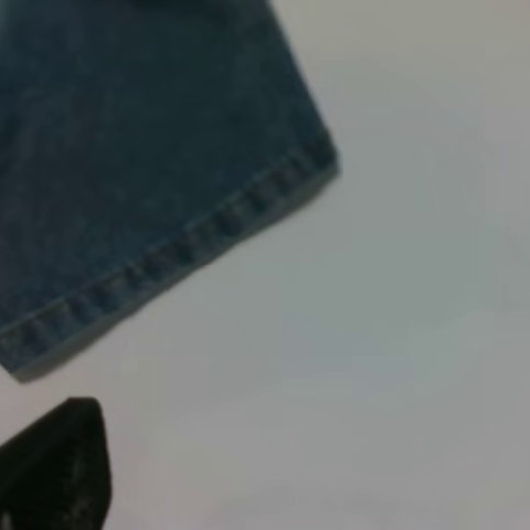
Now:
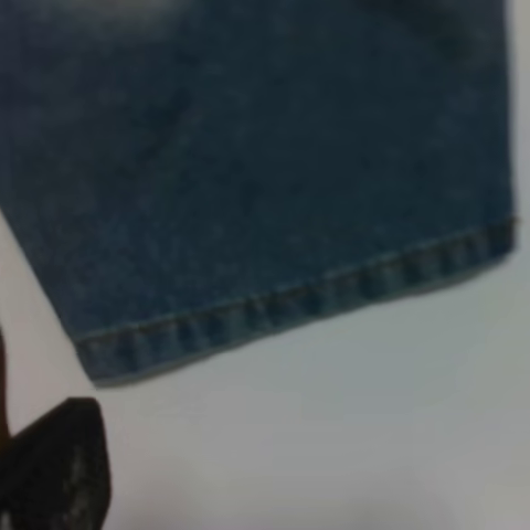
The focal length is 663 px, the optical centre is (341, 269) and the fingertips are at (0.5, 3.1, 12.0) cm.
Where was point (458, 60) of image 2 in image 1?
[231, 25]
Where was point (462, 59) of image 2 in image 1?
[233, 24]
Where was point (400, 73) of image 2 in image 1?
[187, 48]
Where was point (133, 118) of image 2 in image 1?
out of view
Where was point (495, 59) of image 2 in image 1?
[260, 17]
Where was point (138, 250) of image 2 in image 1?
[19, 248]
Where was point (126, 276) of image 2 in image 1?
[14, 276]
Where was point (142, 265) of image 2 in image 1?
[26, 261]
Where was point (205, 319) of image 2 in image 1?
[92, 293]
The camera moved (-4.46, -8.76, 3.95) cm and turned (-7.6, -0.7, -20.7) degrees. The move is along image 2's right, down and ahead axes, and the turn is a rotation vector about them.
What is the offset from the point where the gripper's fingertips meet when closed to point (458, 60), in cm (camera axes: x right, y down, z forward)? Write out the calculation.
In image 1: (231, 25)
Lens distortion: small
With the camera's turn undone = (231, 25) rotated by (7.6, 0.7, 20.7) degrees = (348, -102)
Shift in y = -102 - 60 = -162 px
Pixels from centre = -102 - 269 = -371 px
Depth = (focal length * move down - pixels from centre * move ahead) / shift = (663 * (-8.76) - (-371) * 3.95) / (-162) = (-5807.88 - (-1465.45)) / (-162) = -4342.43 / (-162) = 26.8 cm
Right of the camera = (x - centre x) * depth / focal length = (458 - 341) * 26.8 / 663 = 4.7 cm
Down from the camera = (y - centre y) * depth / focal length = (60 - 269) * 26.8 / 663 = -8.4 cm
Offset = (right, down, depth) - fingertips = (4.7, -8.4, 26.8) - (0.5, 3.1, 12.0) = (4.2, -11.5, 14.8) cm
Between the fingers? no
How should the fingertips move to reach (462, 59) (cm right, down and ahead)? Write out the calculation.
In image 1: (233, 24)
Lens distortion: small
With the camera's turn undone = (233, 24) rotated by (7.6, 0.7, 20.7) degrees = (350, -103)
Shift in y = -103 - 59 = -162 px
Pixels from centre = -103 - 269 = -372 px
Depth = (focal length * move down - pixels from centre * move ahead) / shift = (663 * (-8.76) - (-372) * 3.95) / (-162) = (-5807.88 - (-1469.4)) / (-162) = -4338.48 / (-162) = 26.8 cm
Right of the camera = (x - centre x) * depth / focal length = (462 - 341) * 26.8 / 663 = 4.9 cm
Down from the camera = (y - centre y) * depth / focal length = (59 - 269) * 26.8 / 663 = -8.5 cm
Offset = (right, down, depth) - fingertips = (4.9, -8.5, 26.8) - (0.5, 3.1, 12.0) = (4.4, -11.6, 14.8) cm
Between the fingers? no
